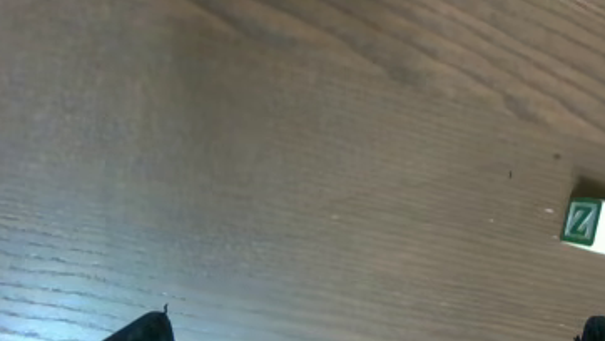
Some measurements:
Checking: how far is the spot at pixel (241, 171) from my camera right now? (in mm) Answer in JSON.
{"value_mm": 287}
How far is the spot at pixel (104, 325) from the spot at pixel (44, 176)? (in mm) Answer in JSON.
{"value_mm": 75}
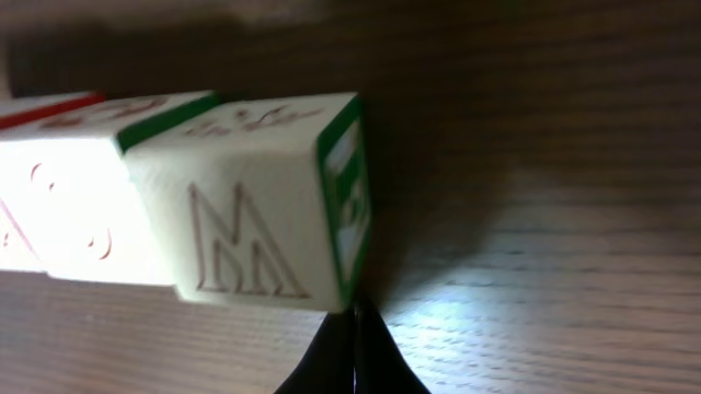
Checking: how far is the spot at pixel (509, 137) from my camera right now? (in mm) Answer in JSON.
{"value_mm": 67}
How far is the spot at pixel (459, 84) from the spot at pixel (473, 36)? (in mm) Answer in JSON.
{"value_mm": 8}
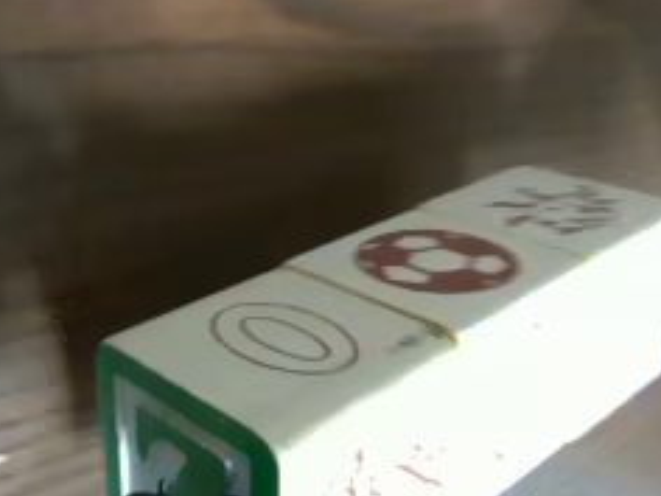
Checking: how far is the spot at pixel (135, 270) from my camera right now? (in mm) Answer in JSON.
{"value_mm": 121}
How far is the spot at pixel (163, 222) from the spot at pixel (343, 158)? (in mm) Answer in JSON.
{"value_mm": 37}
